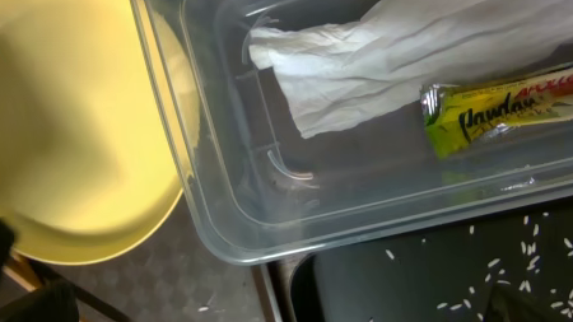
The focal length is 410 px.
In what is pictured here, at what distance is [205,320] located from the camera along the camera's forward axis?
27.5 centimetres

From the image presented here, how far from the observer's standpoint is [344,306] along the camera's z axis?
0.864 feet

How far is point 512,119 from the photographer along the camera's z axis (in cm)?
21.2

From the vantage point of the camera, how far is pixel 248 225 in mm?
183

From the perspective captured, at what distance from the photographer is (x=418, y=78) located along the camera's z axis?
229 millimetres

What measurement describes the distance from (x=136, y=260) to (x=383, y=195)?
0.557 feet

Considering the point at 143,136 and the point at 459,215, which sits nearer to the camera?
the point at 459,215

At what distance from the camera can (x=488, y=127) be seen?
0.215m

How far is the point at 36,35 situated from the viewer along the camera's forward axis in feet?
0.891

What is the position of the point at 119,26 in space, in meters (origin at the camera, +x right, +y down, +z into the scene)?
(-0.108, -0.087, 0.264)

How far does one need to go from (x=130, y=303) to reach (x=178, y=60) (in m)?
0.190

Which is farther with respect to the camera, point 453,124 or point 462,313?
point 462,313

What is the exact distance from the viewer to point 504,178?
22.9 cm

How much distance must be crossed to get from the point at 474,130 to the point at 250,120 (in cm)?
12.7

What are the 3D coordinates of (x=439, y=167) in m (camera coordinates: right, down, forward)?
(0.087, 0.004, 0.238)

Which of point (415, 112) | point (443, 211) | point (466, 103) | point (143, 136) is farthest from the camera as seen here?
point (143, 136)

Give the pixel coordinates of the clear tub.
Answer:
[203, 182]

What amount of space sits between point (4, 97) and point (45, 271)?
0.126 m
